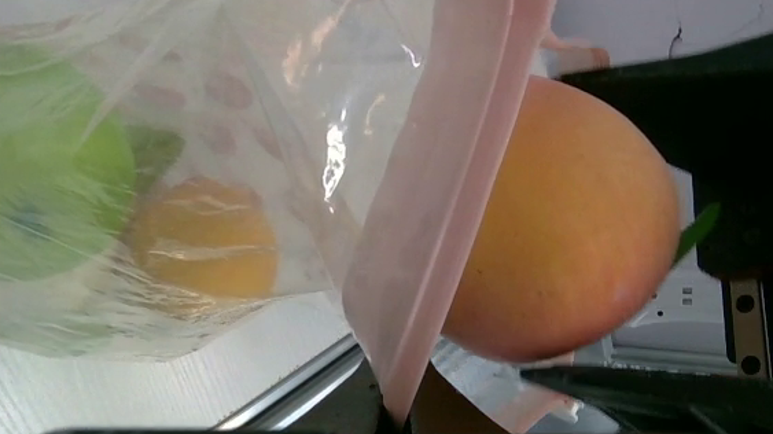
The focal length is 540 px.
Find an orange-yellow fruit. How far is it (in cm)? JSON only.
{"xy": [575, 246], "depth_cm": 10.8}
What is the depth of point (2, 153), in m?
0.238
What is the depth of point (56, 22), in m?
0.299
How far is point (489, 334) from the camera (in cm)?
11.9
